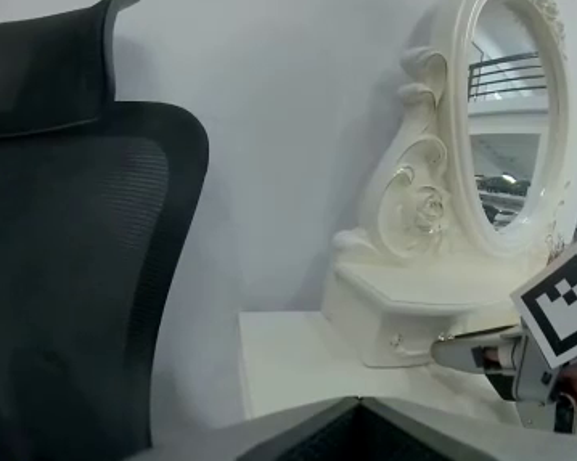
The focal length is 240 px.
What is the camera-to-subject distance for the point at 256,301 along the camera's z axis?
37.5cm

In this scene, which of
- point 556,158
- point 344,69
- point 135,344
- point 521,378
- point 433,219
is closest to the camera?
point 521,378

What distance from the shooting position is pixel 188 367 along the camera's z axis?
14.24 inches

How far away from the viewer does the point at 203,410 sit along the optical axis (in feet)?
1.226

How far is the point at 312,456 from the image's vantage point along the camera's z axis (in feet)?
0.195

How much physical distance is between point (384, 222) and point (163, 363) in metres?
0.407

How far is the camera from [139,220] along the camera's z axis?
224mm

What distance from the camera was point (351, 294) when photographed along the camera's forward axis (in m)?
0.282

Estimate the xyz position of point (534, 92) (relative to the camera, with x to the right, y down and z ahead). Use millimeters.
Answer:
(599, -411, 407)

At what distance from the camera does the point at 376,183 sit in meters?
0.318

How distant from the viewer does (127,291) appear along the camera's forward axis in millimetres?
213

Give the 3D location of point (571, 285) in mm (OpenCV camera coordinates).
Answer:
(182, 27, 88)

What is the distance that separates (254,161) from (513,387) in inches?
15.33

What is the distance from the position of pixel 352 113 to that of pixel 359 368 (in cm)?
36.5

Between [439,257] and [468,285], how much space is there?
70 mm

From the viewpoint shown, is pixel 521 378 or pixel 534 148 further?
pixel 534 148

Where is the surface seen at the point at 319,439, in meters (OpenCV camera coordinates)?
(0.007, 0.070, 0.064)

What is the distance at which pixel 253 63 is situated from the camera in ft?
1.090

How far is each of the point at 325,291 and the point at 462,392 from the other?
23.7cm

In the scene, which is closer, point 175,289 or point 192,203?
point 192,203

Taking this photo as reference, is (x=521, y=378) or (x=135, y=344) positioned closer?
(x=521, y=378)

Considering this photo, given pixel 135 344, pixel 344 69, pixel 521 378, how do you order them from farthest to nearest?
pixel 344 69 → pixel 135 344 → pixel 521 378

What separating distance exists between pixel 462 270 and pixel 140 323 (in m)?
0.481
